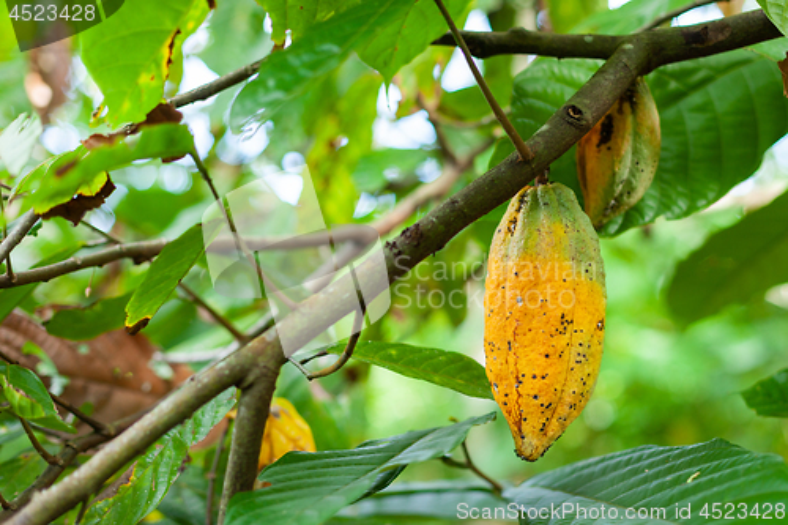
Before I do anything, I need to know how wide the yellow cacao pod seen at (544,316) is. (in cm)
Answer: 7.3 centimeters
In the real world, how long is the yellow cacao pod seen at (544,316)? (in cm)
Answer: 16.6 centimeters
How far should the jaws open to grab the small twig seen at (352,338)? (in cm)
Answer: 0.4 centimeters
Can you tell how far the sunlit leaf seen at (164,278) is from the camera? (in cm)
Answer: 52.5 centimeters
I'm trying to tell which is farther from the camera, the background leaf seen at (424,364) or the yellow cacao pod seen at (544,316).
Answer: the background leaf
